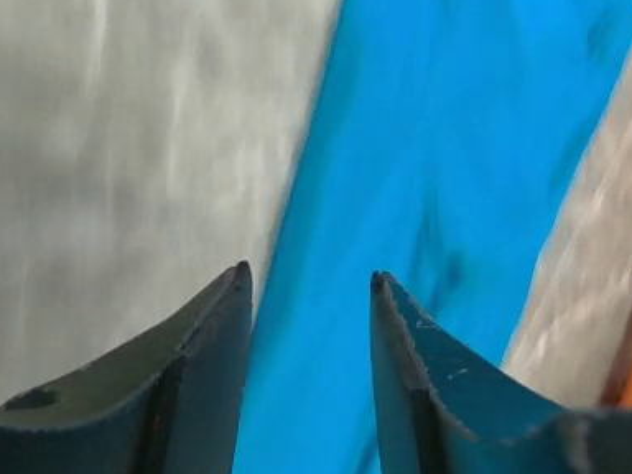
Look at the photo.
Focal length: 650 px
How far does the camera sit from the point at [552, 144]?
a: 398 millimeters b: 571 millimeters c: 278 millimeters
Answer: a: 398 millimeters
How far away from the viewer does the point at [56, 359] sit?
a: 1108 millimeters b: 229 millimeters c: 388 millimeters d: 655 millimeters
Answer: b: 229 millimeters
Estimate the distance from the camera to the point at [616, 382].
a: 325 millimeters b: 618 millimeters
Answer: b: 618 millimeters
which is nearer, the point at [183, 351] or the point at [483, 158]
a: the point at [483, 158] b: the point at [183, 351]
Answer: b: the point at [183, 351]
Which is further off, the point at [539, 150] or the point at [68, 92]?
a: the point at [539, 150] b: the point at [68, 92]
Answer: a: the point at [539, 150]
What is the direct line distance between the point at [616, 382] and the point at [539, 150]?
a: 211 millimeters b: 132 millimeters c: 83 millimeters d: 336 millimeters
Answer: d: 336 millimeters
